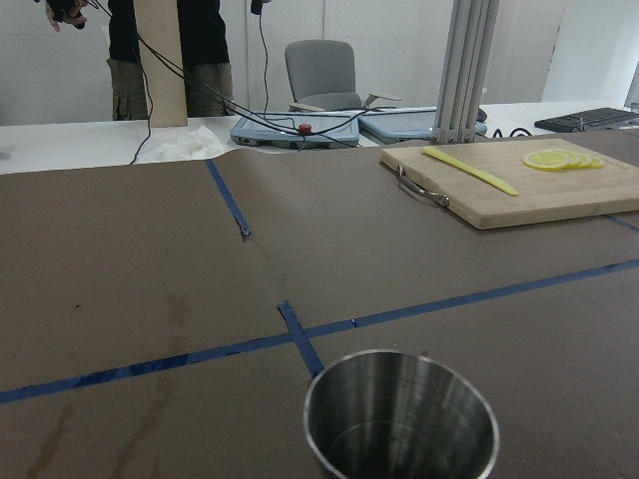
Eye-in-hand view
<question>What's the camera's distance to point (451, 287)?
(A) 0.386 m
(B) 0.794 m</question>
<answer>A</answer>
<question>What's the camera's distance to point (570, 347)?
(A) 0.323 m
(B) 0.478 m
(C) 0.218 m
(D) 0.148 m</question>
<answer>A</answer>
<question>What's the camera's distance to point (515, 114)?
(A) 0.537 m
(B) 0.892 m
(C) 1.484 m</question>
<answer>C</answer>
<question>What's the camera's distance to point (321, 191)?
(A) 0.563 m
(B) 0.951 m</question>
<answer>A</answer>
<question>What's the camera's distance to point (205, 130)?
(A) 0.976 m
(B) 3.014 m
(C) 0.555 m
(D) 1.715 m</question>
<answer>A</answer>
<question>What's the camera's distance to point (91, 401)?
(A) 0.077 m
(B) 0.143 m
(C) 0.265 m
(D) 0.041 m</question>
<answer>C</answer>
